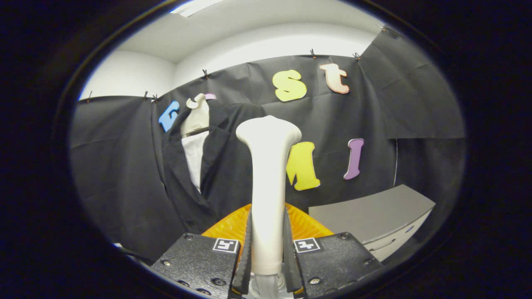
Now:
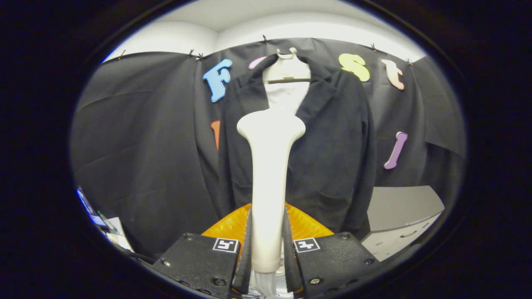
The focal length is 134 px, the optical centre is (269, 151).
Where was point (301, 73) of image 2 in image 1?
[206, 121]
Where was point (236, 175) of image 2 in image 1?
[181, 213]
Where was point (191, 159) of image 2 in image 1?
[162, 198]
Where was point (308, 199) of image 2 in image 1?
hidden
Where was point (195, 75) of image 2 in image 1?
[152, 119]
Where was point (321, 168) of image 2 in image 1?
[231, 206]
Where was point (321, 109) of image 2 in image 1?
[215, 156]
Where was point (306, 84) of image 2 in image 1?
[207, 133]
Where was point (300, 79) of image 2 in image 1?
[204, 129]
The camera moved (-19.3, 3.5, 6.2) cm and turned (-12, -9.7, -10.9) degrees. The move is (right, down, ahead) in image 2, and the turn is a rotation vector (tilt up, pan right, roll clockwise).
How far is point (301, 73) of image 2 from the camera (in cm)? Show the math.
Same point in image 1: (206, 121)
Lens distortion: too large to triangulate
Estimated depth ≈ 29.9 cm
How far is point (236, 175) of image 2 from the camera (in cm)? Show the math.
Same point in image 1: (181, 213)
Lens distortion: too large to triangulate
Estimated depth ≈ 38.9 cm
